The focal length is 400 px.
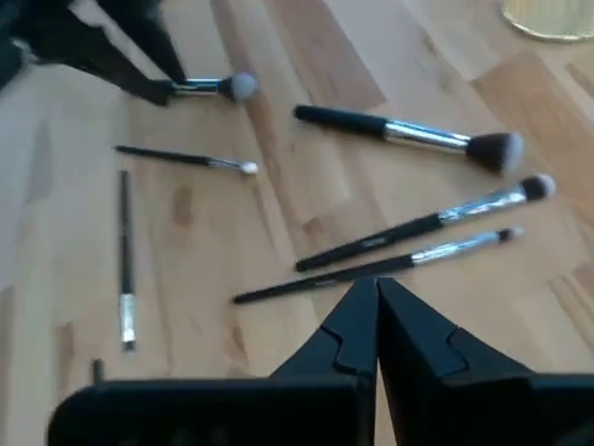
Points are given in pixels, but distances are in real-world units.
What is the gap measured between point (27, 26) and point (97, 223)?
13.5 centimetres

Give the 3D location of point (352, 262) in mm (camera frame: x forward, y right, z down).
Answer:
(211, 30, 21)

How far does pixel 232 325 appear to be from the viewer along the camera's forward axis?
22.9cm

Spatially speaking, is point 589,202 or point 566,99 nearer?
point 589,202

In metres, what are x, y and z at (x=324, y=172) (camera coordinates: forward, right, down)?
(0.241, 0.017, -0.030)

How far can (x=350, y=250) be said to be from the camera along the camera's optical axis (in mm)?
211

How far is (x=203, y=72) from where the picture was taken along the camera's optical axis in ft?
1.092

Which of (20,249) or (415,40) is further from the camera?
(20,249)

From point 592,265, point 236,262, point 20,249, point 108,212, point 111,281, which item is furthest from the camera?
point 20,249

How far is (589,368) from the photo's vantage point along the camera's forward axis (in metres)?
0.146

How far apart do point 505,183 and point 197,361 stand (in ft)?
0.621

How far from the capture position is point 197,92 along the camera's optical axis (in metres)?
0.324

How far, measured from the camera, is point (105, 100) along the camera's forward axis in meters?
0.377

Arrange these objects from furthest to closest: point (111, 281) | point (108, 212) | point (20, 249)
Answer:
point (20, 249) → point (108, 212) → point (111, 281)

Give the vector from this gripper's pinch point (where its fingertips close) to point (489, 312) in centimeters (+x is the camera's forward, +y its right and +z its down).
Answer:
(6.3, 6.3, 2.2)

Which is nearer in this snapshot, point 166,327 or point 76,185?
point 166,327

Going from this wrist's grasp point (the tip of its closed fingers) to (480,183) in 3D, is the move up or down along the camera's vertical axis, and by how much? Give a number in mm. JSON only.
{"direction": "up", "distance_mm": 39}

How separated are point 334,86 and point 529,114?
122 mm

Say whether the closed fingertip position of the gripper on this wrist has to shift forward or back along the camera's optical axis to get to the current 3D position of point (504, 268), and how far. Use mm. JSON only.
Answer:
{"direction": "forward", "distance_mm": 68}

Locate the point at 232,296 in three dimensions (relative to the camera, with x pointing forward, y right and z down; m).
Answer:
(0.236, -0.036, 0.042)

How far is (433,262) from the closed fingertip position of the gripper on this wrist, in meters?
0.094

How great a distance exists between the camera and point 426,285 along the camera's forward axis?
0.617 ft

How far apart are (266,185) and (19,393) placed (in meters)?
0.210

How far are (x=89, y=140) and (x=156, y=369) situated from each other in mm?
220

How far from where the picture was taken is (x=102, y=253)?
0.984 ft

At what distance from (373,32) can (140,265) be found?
22.1cm

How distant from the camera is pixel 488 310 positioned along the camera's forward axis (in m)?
0.171
